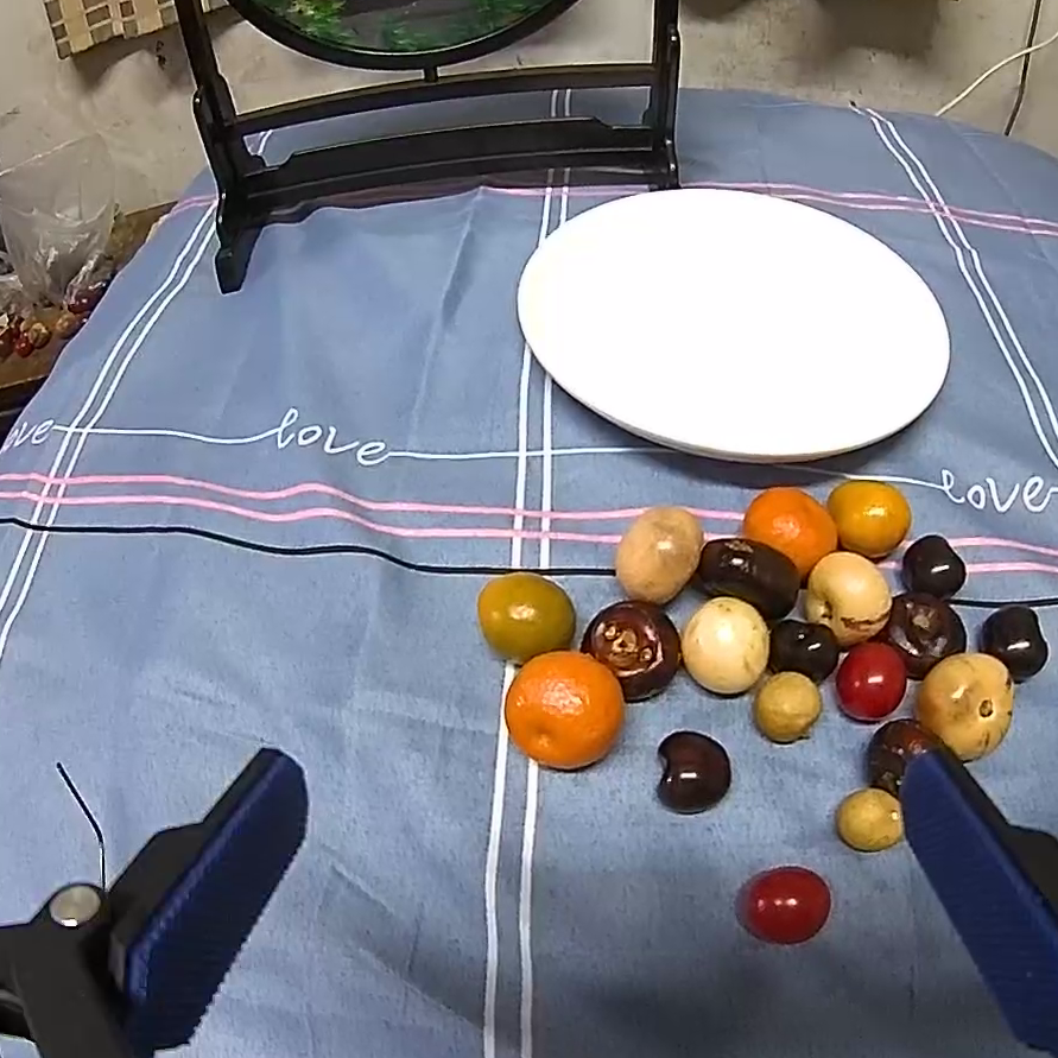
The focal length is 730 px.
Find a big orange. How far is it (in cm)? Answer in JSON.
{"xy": [564, 711], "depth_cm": 26.4}
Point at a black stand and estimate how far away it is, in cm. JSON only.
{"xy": [434, 88], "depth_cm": 44.6}
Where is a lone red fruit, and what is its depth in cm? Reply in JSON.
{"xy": [787, 904], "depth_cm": 23.3}
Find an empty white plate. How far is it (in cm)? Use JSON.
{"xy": [734, 322], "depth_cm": 43.2}
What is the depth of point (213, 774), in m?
0.277
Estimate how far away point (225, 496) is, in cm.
35.9
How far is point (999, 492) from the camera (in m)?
0.362
